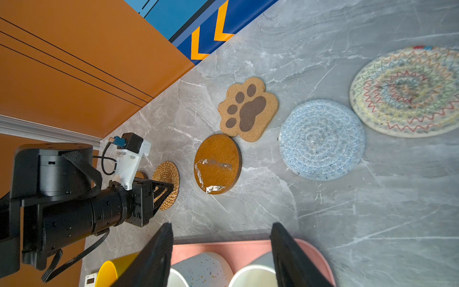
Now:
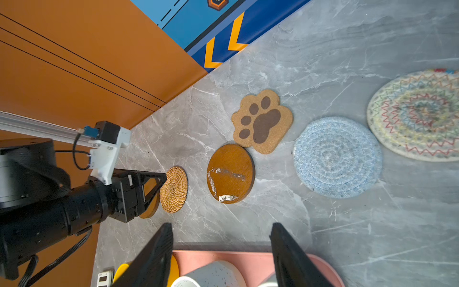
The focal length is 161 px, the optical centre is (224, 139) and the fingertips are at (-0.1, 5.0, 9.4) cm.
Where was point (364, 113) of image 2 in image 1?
[347, 95]
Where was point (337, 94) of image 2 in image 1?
[321, 78]
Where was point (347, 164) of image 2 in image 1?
[332, 146]
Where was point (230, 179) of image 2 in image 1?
[217, 169]
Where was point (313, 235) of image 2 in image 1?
[299, 220]
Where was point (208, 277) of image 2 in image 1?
[192, 267]
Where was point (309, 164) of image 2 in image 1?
[295, 148]
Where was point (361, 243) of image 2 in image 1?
[346, 224]
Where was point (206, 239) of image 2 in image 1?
[194, 232]
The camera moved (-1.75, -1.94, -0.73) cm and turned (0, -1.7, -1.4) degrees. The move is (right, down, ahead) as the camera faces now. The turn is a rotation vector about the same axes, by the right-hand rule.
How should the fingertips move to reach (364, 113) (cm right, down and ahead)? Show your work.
In image 1: (347, 95)
Lens distortion: small
Without the rotation = (347, 95) rotated by (0, 1.7, 1.4) degrees = (356, 97)
Parallax in y = 97 − 113 = -16 px
Pixels from centre = 97 − 139 = -42 px
Depth = (focal length × move down − pixels from centre × move ahead) / parallax = (161 × (-1.94) − (-42) × (-0.73)) / (-16) = (-312.34 − 30.66) / (-16) = -343 / (-16) = 21.4 cm
Right of the camera ≈ 18.8 cm
Down from the camera ≈ -3.2 cm
Offset = (right, down, depth) − fingertips = (18.8, -3.2, 21.4) − (-0.1, 5.0, 9.4) = (18.9, -8.2, 12.0) cm
Between the fingers? no
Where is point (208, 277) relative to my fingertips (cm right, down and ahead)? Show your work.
In image 1: (192, 267)
Lens distortion: small
Without the rotation = (192, 267) rotated by (0, 1.7, 1.4) degrees = (194, 266)
Parallax in x = 194 − 208 = -14 px
Pixels from centre = 194 − 224 = -30 px
Depth = (focal length × move right − pixels from centre × move ahead) / parallax = (161 × (-1.75) − (-30) × (-0.73)) / (-14) = (-281.75 − 21.9) / (-14) = -303.65 / (-14) = 21.7 cm
Right of the camera ≈ -2.0 cm
Down from the camera ≈ 17.5 cm
Offset = (right, down, depth) − fingertips = (-2.0, 17.5, 21.7) − (-0.1, 5.0, 9.4) = (-1.9, 12.5, 12.3) cm
Between the fingers? no
